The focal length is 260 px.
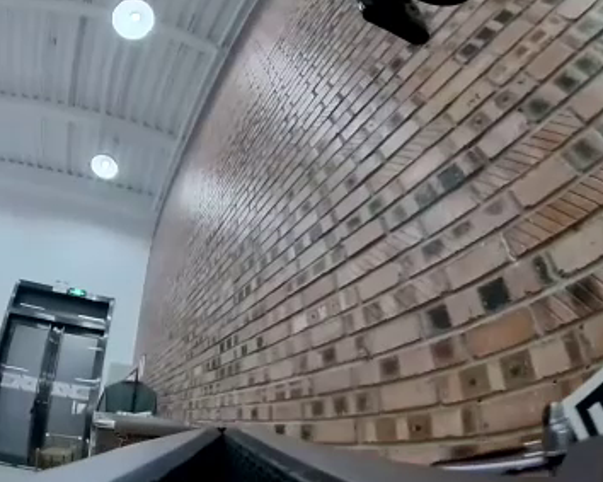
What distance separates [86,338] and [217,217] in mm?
3570

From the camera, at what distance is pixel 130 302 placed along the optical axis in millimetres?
3798

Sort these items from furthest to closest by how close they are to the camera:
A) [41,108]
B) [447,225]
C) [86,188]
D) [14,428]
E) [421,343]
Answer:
[86,188]
[41,108]
[14,428]
[447,225]
[421,343]

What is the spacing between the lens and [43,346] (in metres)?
2.385

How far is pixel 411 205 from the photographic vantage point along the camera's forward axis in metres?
0.593

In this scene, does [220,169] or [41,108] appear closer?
[220,169]

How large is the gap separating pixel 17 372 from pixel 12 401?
0.468 meters

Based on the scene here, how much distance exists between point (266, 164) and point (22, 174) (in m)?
5.942

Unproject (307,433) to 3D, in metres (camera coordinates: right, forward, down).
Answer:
(0.044, 0.538, 0.469)

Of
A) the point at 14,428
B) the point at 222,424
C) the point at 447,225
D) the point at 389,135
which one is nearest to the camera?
the point at 447,225

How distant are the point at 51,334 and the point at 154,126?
4.176m

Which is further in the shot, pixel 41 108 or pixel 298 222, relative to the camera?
pixel 41 108

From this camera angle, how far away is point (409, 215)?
1.923 ft

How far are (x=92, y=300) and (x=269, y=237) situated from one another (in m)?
4.210

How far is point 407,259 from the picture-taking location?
1.813 feet

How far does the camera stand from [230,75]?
276.5cm

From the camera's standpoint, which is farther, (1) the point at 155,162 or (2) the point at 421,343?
(1) the point at 155,162

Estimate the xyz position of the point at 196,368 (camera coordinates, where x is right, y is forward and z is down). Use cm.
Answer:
(-53.8, 117.2, 67.8)

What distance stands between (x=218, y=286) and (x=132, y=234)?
449.4 cm

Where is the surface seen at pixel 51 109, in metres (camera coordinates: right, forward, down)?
(-3.874, 3.006, -2.608)

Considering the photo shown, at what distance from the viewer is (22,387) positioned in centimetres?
184.2

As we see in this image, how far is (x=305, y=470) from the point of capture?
61 mm

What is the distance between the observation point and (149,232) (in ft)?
15.967
